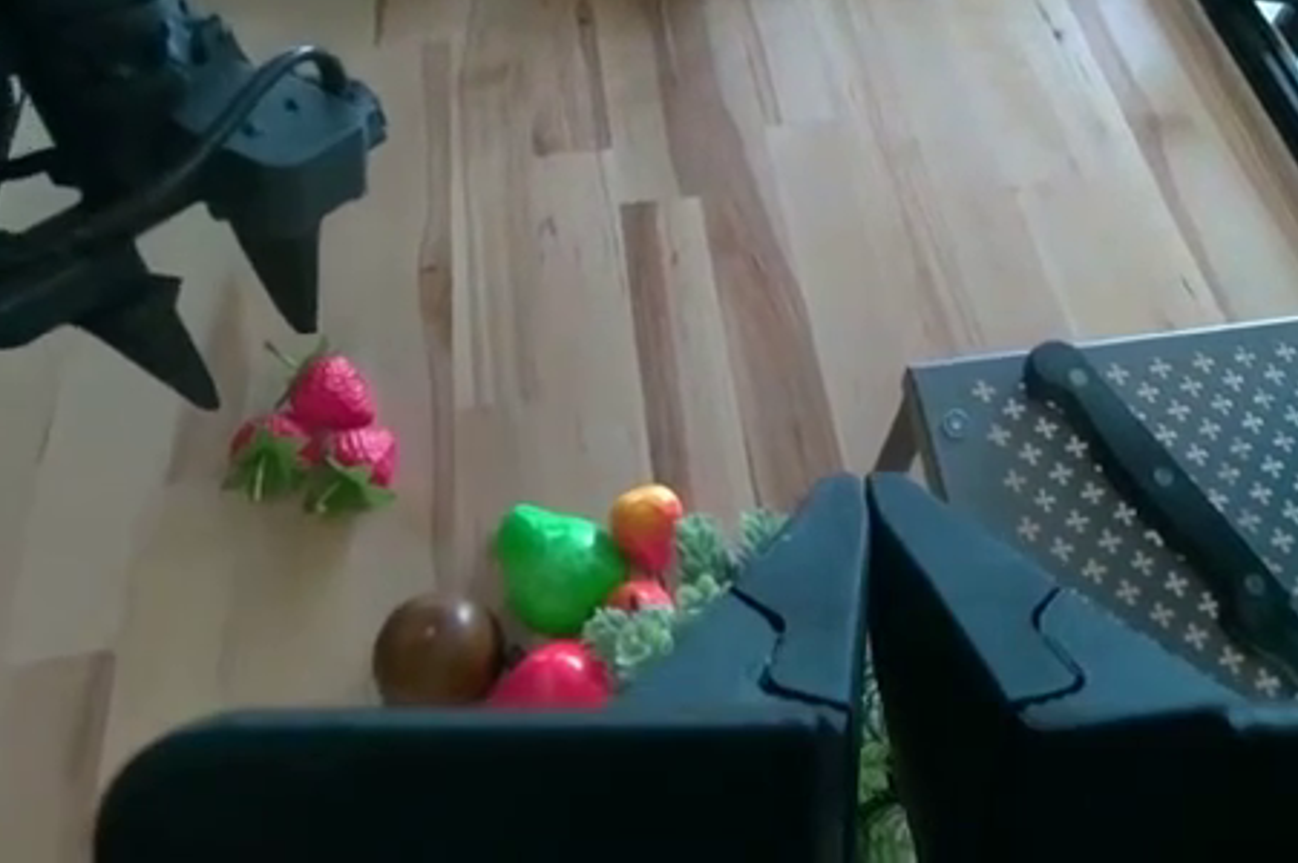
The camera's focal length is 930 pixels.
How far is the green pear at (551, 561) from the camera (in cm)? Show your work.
Real size ≈ 4.6 cm
Endpoints: (510, 608), (587, 522)
Size in the image = √((587 - 510)² + (608 - 522)²) = 115 px
Distance from the camera = focal length · real size / size in the image = 930 · 4.6 / 115 = 37.2 cm
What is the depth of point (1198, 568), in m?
0.279
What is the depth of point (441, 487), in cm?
41.4
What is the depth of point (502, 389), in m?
0.441
